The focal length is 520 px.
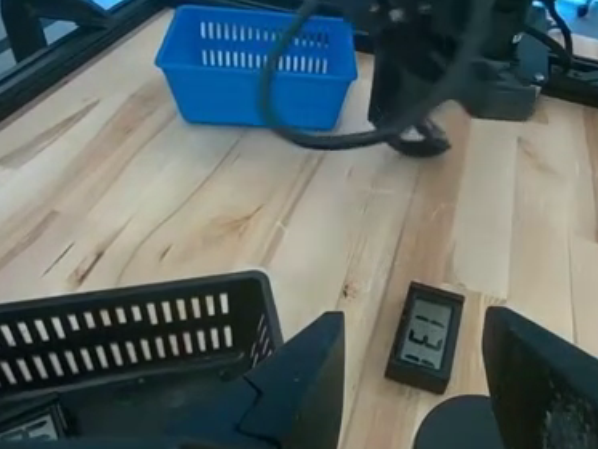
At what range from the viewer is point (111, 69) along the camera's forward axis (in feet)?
1.672

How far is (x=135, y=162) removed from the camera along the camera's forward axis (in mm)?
414

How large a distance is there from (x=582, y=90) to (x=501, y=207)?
0.716 ft

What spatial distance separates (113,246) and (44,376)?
10.2cm

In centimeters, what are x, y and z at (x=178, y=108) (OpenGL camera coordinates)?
(-9.4, 9.3, -43.7)

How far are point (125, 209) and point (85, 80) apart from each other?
18.0 centimetres

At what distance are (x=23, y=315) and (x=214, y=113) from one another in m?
0.239

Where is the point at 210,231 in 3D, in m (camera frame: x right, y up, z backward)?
(-0.058, -0.005, -0.362)

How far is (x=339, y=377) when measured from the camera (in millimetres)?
91

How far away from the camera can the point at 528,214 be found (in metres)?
0.386

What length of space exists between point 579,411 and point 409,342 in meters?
0.230

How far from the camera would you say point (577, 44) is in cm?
61.3

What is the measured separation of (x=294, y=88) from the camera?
1.371 feet

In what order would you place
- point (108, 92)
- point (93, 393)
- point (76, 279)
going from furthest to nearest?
point (108, 92)
point (76, 279)
point (93, 393)

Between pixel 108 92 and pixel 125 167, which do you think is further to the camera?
pixel 108 92

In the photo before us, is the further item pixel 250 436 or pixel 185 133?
pixel 185 133

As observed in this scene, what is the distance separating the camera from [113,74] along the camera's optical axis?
503 millimetres

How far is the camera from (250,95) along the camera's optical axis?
1.405 ft

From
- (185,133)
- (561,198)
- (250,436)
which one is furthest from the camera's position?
(185,133)

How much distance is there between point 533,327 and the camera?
89mm

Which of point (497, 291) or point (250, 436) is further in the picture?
point (497, 291)

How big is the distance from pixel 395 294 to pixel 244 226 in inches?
4.50

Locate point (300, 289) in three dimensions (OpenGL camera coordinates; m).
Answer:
(0.002, -0.041, -0.328)
